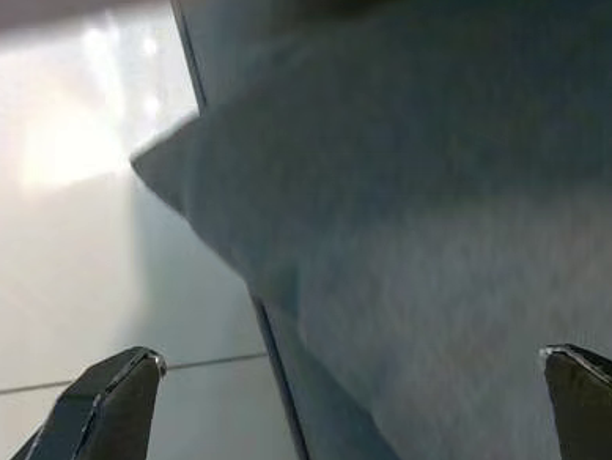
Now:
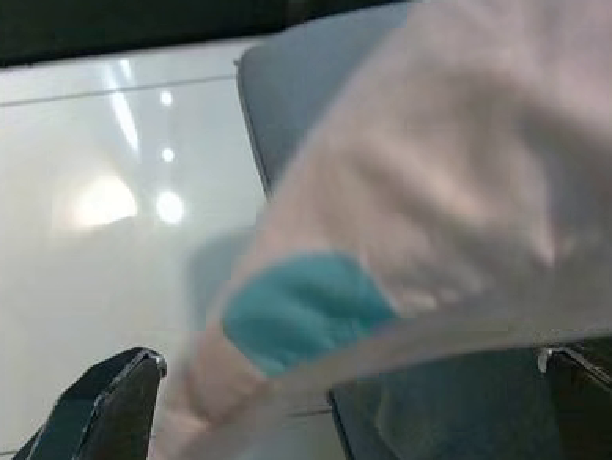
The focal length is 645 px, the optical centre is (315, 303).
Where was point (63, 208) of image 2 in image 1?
[36, 160]
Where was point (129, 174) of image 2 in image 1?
[109, 125]
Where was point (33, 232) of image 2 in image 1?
out of view
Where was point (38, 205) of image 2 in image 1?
[5, 161]
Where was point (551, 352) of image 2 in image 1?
on the gripper
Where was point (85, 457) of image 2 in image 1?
on the gripper
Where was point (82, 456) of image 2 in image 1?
on the gripper
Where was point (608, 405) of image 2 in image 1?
on the gripper
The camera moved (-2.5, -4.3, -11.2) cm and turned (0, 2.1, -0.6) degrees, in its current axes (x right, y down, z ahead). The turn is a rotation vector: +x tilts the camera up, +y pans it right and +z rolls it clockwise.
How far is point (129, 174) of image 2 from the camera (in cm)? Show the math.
Match in image 1: (109, 125)
Lens distortion: small
Corrected for the turn = (109, 125) rotated by (0, -2.1, 0.6) degrees = (85, 120)
Parallax in y = 120 − 174 = -54 px
Pixels from centre = 120 − 303 = -183 px
Depth = (focal length × move down − pixels from centre × move ahead) ÷ parallax = (645 × (-4.3) − (-183) × (-11.2)) ÷ (-54) = (-2773.5 − 2049.6) ÷ (-54) = -4823.1 ÷ (-54) = 89.3 cm
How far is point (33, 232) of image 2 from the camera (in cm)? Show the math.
Match in image 1: out of view, so can't triangulate
Depth ≈ 86.5 cm
